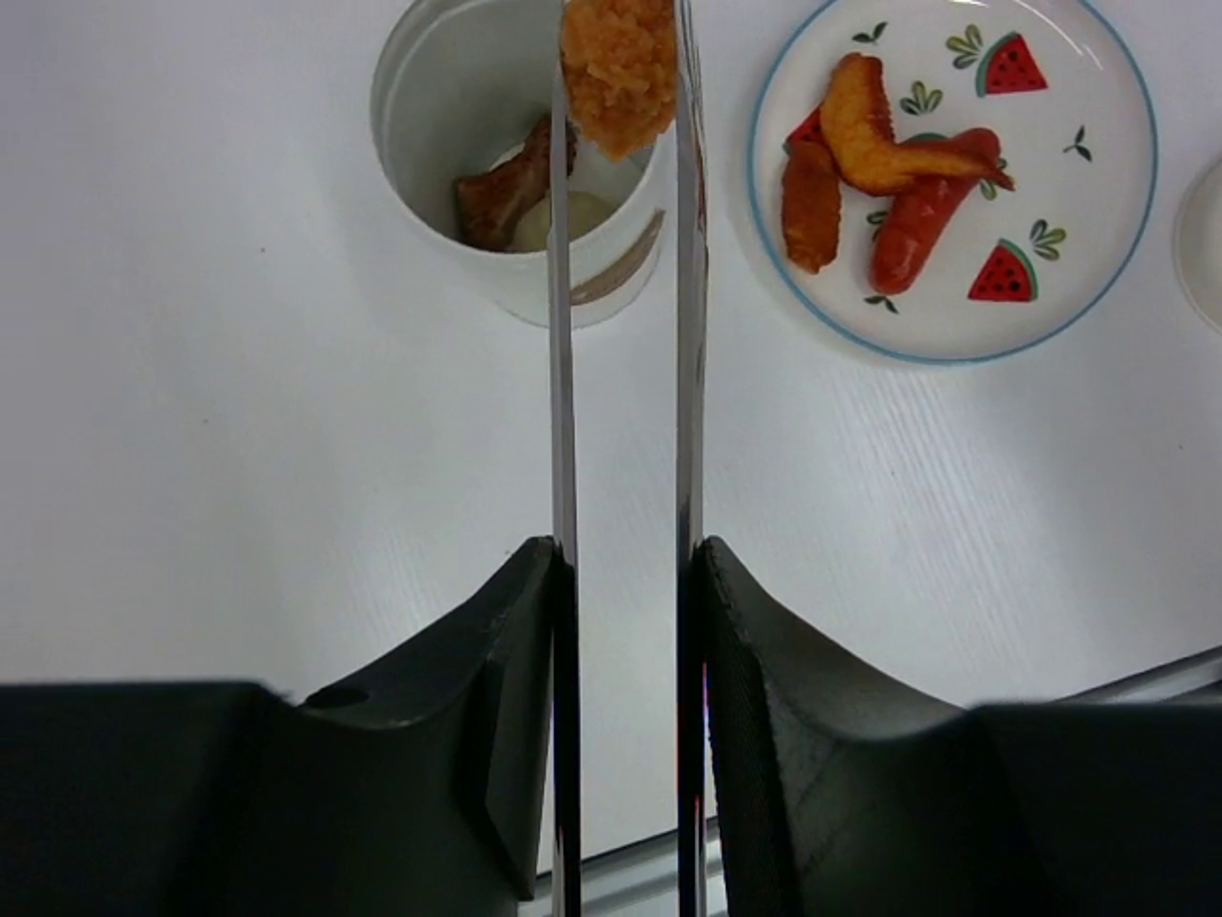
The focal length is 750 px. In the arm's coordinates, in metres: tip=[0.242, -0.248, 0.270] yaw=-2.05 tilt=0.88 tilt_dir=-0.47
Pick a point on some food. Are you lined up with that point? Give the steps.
Food: at (617, 42)
Going straight down, the gripper lands at: (639, 500)
Gap right in the picture: about -0.001 m
Gap up in the picture: about 0.097 m
Picture right, in the arm's axes = (cos(yaw), sin(yaw)) = (cos(-2.05), sin(-2.05)) = (-0.461, -0.887)
Picture up, in the arm's axes = (-sin(yaw), cos(yaw)) = (0.887, -0.461)
Move = gap right * picture right + gap up * picture up = -0.001 * (-0.461, -0.887) + 0.097 * (0.887, -0.461) = (0.087, -0.044) m
New position = tip + move = (0.242, -0.248) + (0.087, -0.044) = (0.329, -0.292) m
Length of the move = sqrt(0.087^2 + (-0.044)^2) = 0.097 m
Lined up (within 0.02 m)? 0.097 >= 0.02, so no
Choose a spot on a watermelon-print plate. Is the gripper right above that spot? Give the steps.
Watermelon-print plate: at (1037, 71)
Going straight down, the gripper lands at: (639, 500)
Gap right in the picture: about 0.209 m
Gap up in the picture: about 0.222 m
Picture right, in the arm's axes = (cos(yaw), sin(yaw)) = (cos(-2.05), sin(-2.05)) = (-0.461, -0.887)
Picture up, in the arm's axes = (-sin(yaw), cos(yaw)) = (0.887, -0.461)
Move = gap right * picture right + gap up * picture up = 0.209 * (-0.461, -0.887) + 0.222 * (0.887, -0.461) = (0.101, -0.288) m
New position = tip + move = (0.242, -0.248) + (0.101, -0.288) = (0.343, -0.536) m
Length of the move = sqrt(0.101^2 + (-0.288)^2) = 0.305 m
Lined up (within 0.02 m)? 0.305 >= 0.02, so no
